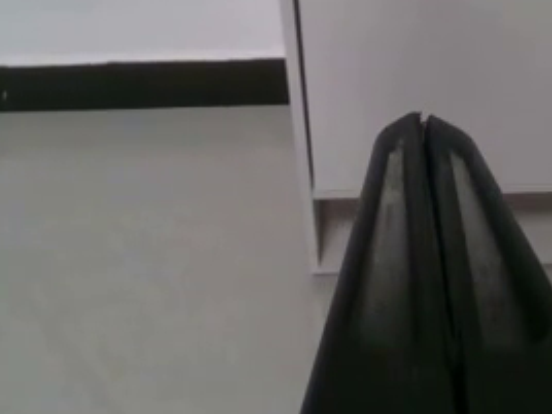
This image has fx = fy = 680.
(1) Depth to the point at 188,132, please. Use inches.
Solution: 36.5 inches.
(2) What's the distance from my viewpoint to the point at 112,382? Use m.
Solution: 0.752 metres.
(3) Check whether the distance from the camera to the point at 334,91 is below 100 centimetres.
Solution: Yep.
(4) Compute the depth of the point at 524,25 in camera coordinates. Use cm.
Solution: 50.4 centimetres.
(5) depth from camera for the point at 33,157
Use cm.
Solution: 93.4 centimetres.
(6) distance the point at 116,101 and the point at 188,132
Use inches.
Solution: 4.5 inches.
